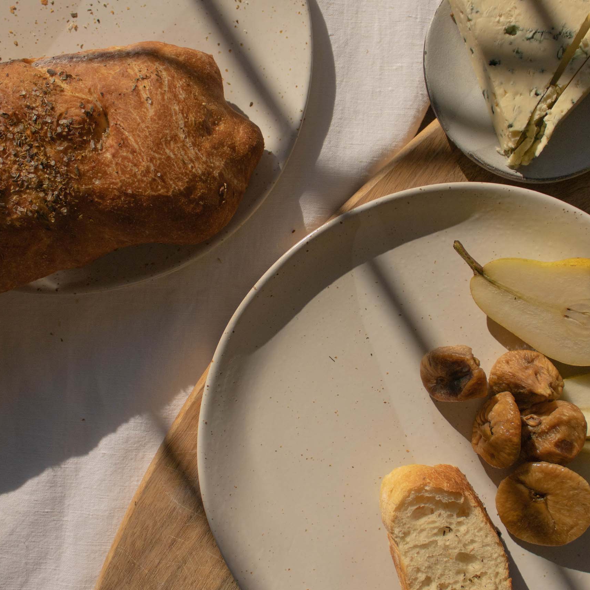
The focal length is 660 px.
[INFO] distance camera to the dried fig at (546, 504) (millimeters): 326
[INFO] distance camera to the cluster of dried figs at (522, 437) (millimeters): 331
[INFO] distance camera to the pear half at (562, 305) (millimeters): 324
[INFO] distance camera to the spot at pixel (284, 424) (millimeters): 347
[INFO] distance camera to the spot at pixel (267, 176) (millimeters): 346
